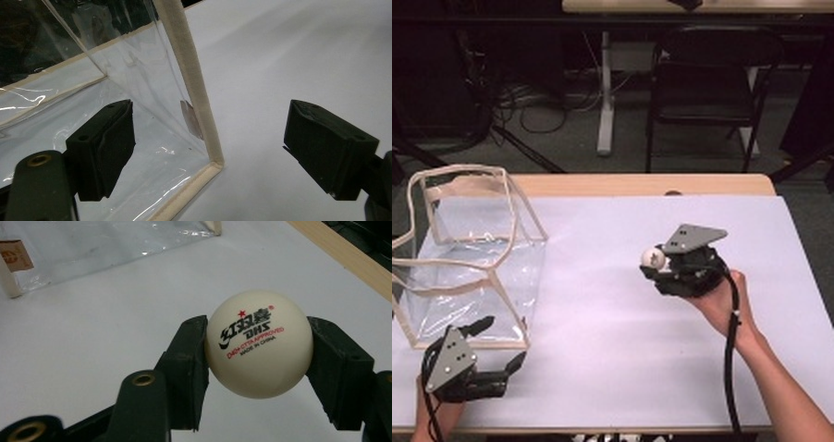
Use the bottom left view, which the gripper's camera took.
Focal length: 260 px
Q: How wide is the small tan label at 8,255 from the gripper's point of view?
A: 1.8 centimetres
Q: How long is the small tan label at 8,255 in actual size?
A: 2.8 centimetres
